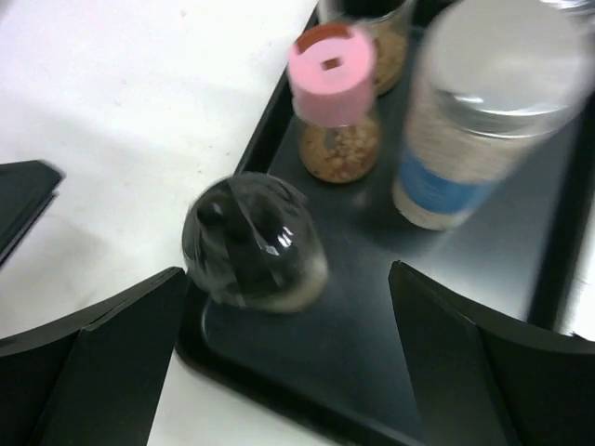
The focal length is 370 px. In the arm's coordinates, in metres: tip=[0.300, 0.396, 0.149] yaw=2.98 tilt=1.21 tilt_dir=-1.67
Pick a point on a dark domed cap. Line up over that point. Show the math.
Dark domed cap: pixel (253, 243)
Going straight down, the gripper lands at: (298, 285)
Offset right in the picture ~ -0.017 m
Offset up in the picture ~ 0.015 m
Picture right, in the arm's axes = (cos(yaw), sin(yaw)) = (cos(2.98), sin(2.98)) = (-0.987, 0.161)
Picture up, in the arm's axes = (-sin(yaw), cos(yaw)) = (-0.161, -0.987)
Move = offset right * picture right + offset up * picture up = -0.017 * (-0.987, 0.161) + 0.015 * (-0.161, -0.987) = (0.014, -0.018) m
Goal = tip + move = (0.300, 0.396) + (0.014, -0.018) = (0.314, 0.378) m
Distance to move = sqrt(0.014**2 + (-0.018)**2) = 0.023 m
Lined up to begin with (within 0.02 m)? 0.023 >= 0.02, so no
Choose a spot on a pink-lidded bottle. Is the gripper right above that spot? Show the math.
Pink-lidded bottle: pixel (332, 102)
Going straight down, the gripper lands at: (298, 285)
Offset right in the picture ~ 0.021 m
Offset up in the picture ~ 0.096 m
Picture right, in the arm's axes = (cos(yaw), sin(yaw)) = (cos(2.98), sin(2.98)) = (-0.987, 0.161)
Picture up, in the arm's axes = (-sin(yaw), cos(yaw)) = (-0.161, -0.987)
Move = offset right * picture right + offset up * picture up = 0.021 * (-0.987, 0.161) + 0.096 * (-0.161, -0.987) = (-0.036, -0.091) m
Goal = tip + move = (0.300, 0.396) + (-0.036, -0.091) = (0.264, 0.305) m
Distance to move = sqrt((-0.036)**2 + (-0.091)**2) = 0.098 m
Lined up (within 0.02 m)? 0.098 >= 0.02, so no
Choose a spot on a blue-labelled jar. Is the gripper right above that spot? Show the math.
Blue-labelled jar: pixel (465, 122)
Going straight down, the gripper lands at: (298, 285)
Offset right in the picture ~ 0.073 m
Offset up in the picture ~ 0.051 m
Picture right, in the arm's axes = (cos(yaw), sin(yaw)) = (cos(2.98), sin(2.98)) = (-0.987, 0.161)
Picture up, in the arm's axes = (-sin(yaw), cos(yaw)) = (-0.161, -0.987)
Move = offset right * picture right + offset up * picture up = 0.073 * (-0.987, 0.161) + 0.051 * (-0.161, -0.987) = (-0.080, -0.039) m
Goal = tip + move = (0.300, 0.396) + (-0.080, -0.039) = (0.220, 0.357) m
Distance to move = sqrt((-0.080)**2 + (-0.039)**2) = 0.089 m
Lined up (within 0.02 m)? 0.089 >= 0.02, so no
